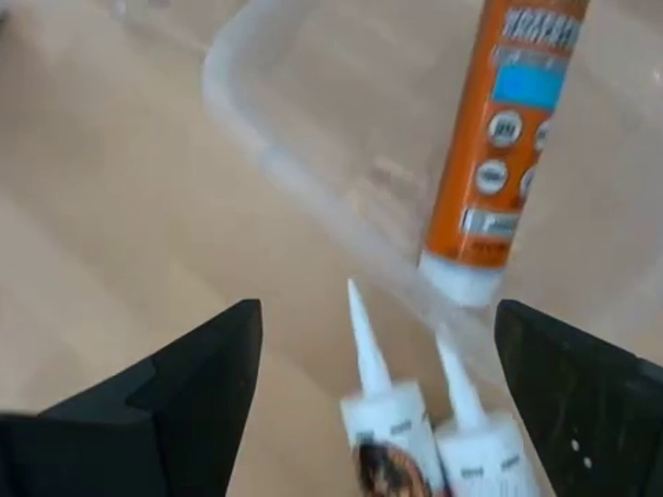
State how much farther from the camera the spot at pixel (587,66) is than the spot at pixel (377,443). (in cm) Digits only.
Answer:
6.7
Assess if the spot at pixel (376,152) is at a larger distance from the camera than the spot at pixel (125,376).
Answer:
Yes.
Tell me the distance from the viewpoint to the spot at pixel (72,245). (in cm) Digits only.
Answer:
33.0
